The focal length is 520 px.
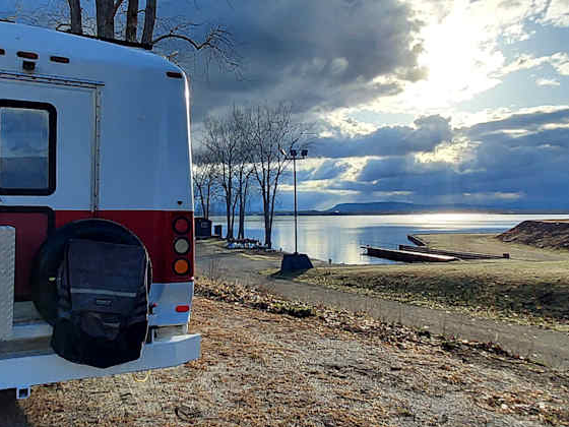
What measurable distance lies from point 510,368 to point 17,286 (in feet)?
17.5

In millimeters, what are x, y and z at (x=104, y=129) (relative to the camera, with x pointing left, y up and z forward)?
(1368, 630, 3789)

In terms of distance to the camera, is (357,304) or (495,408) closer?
(495,408)

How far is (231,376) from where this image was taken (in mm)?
5144

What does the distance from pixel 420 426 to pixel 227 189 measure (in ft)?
149

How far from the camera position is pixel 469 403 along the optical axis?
15.5ft

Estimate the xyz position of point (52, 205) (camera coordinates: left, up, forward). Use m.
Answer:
(1.67, 0.05, 3.57)

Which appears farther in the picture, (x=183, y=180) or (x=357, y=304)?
(x=357, y=304)

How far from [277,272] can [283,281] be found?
2.38 meters

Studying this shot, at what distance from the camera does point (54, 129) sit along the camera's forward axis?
359 cm

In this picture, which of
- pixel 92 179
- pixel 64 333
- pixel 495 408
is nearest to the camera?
pixel 64 333

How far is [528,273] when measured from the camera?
14786 mm

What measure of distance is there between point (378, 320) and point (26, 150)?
689 centimetres

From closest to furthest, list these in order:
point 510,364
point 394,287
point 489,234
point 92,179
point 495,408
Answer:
point 92,179 < point 495,408 < point 510,364 < point 394,287 < point 489,234

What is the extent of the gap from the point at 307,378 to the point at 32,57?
12.3ft

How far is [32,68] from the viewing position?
3.45 metres

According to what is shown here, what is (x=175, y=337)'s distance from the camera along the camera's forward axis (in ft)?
13.1

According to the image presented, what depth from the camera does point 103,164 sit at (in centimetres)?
379

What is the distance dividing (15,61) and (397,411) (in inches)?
155

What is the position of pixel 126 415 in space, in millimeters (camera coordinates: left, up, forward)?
(1272, -1597, 4069)

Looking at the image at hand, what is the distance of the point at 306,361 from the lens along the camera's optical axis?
19.2ft

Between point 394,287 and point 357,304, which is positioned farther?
point 394,287

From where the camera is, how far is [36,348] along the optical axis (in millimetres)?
3329
